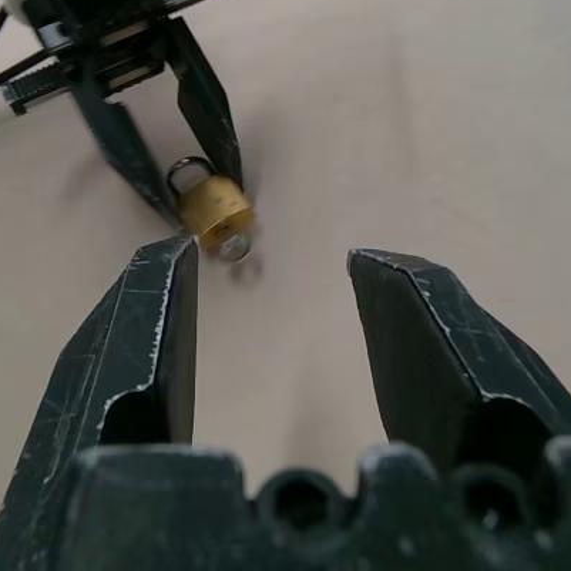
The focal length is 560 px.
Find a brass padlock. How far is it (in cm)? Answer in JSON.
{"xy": [215, 208], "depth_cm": 19.3}
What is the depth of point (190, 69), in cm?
21.6
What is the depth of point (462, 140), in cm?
21.6
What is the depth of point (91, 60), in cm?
21.0
